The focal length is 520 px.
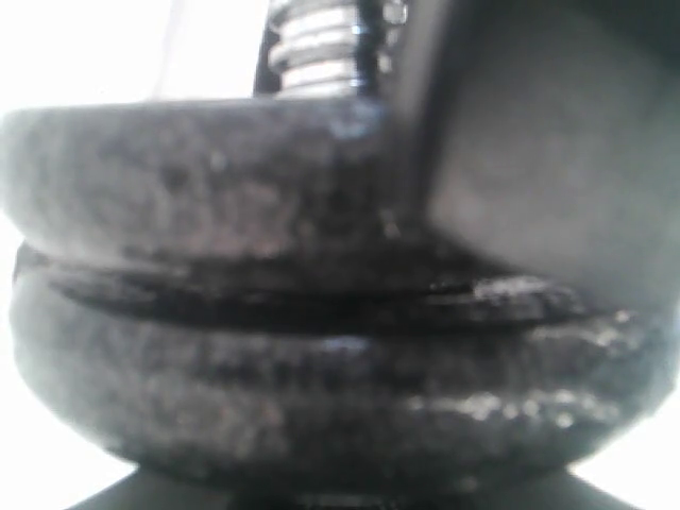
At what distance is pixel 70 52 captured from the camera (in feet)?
0.580

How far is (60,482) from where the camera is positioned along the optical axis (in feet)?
0.522

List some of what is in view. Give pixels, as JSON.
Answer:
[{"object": "black plate", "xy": [191, 181]}]

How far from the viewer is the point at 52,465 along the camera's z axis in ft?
0.521

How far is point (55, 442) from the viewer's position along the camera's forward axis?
16.0 cm

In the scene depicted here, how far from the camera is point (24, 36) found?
175 millimetres

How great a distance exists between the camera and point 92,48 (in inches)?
7.01

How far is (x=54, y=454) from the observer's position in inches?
6.27

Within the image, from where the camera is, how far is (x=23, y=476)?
0.513ft

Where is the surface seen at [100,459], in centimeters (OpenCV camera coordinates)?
(-7.3, 7.0, 16.2)

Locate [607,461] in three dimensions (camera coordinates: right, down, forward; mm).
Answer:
(98, 84, 193)

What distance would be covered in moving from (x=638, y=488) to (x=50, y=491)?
7.91 inches
